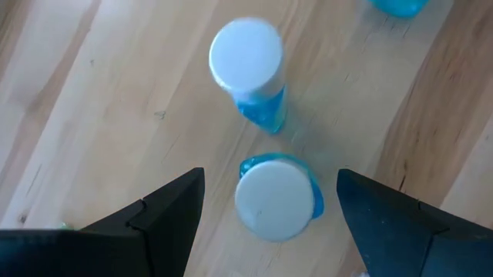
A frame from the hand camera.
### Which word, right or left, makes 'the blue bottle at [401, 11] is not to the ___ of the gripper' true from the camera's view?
Left.

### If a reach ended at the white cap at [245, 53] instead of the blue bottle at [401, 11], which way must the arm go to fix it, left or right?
Right.

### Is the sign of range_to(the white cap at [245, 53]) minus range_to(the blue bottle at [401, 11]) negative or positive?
Negative.

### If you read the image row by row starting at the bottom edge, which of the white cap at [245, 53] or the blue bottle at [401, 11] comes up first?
The white cap.

